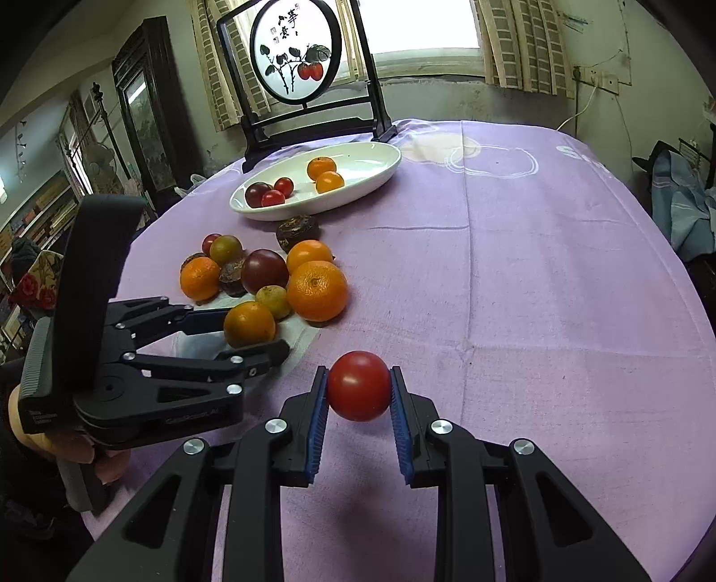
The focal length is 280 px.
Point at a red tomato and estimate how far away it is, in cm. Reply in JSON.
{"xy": [358, 386], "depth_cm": 10.4}
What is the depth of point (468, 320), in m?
0.174
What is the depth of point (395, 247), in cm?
24.6
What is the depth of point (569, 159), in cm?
31.5
